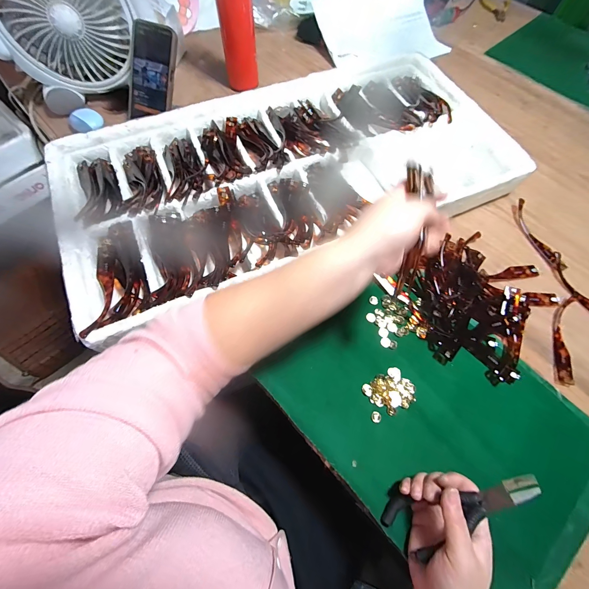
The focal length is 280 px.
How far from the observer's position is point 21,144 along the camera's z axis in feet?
1.928

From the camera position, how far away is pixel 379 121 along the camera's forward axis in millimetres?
496

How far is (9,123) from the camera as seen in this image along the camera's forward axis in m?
0.659

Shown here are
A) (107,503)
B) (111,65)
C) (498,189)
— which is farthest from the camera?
(111,65)

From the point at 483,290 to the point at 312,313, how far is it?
1.037 ft

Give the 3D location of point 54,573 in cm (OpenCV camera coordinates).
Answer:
(-10.8, 12.6, 12.6)

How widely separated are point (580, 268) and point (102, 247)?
0.744 meters

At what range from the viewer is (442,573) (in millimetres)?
246

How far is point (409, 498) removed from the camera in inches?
11.75

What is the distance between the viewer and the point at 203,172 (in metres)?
0.456

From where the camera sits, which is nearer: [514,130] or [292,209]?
[292,209]

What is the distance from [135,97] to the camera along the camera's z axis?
500mm

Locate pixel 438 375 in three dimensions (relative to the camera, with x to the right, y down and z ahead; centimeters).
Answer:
(19.7, 11.0, 38.1)

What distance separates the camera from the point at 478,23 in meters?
0.742

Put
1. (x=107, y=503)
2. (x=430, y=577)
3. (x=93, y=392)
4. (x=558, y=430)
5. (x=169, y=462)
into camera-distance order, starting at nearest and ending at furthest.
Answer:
(x=107, y=503) < (x=93, y=392) < (x=169, y=462) < (x=430, y=577) < (x=558, y=430)

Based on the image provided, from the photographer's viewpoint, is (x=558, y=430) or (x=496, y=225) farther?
(x=496, y=225)

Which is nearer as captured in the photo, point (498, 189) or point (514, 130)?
point (498, 189)

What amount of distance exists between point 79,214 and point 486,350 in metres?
0.609

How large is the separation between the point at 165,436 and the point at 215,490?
178 mm

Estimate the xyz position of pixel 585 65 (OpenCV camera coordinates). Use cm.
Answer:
(70.2, -55.4, 67.4)

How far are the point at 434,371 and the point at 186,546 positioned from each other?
1.093ft

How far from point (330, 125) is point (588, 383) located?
0.558m

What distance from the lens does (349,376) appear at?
1.233 feet
